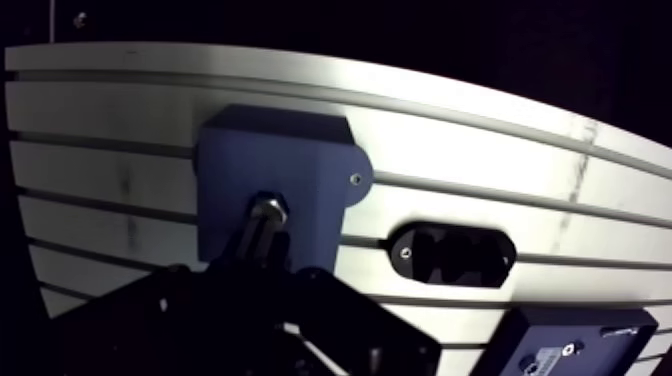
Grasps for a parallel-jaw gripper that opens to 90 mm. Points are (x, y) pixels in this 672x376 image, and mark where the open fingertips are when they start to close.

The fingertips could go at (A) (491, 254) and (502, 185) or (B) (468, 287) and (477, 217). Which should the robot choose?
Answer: B

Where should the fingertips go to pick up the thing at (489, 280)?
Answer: [[453, 207], [458, 294]]

